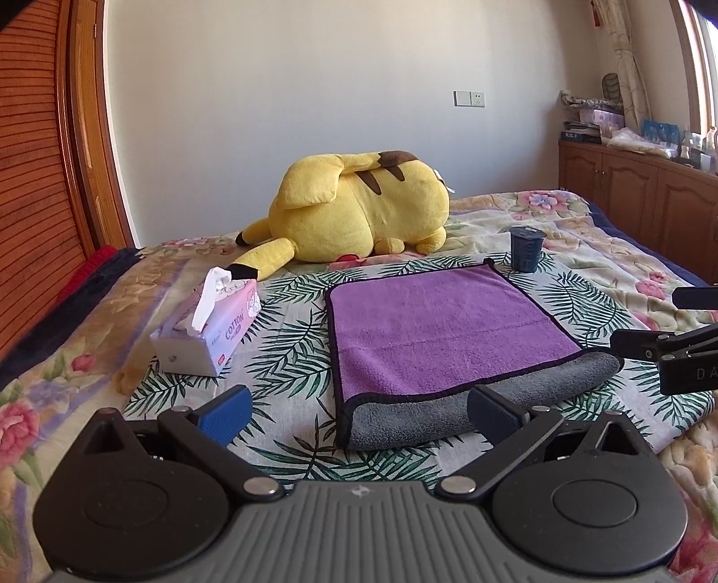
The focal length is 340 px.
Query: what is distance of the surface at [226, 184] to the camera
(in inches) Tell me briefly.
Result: The camera sees the surface at [226, 184] at a depth of 57.9 in.
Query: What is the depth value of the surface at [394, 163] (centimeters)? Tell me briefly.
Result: Seen from the camera, the surface at [394, 163] lies at a depth of 63.3 cm.
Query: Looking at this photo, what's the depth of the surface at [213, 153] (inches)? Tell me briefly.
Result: The distance from the camera to the surface at [213, 153] is 54.4 in.
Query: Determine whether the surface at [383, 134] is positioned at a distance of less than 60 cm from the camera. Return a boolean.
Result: false
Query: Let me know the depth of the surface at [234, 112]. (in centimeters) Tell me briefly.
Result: The surface at [234, 112] has a depth from the camera of 129.6 cm.
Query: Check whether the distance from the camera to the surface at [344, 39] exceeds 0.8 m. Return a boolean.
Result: true
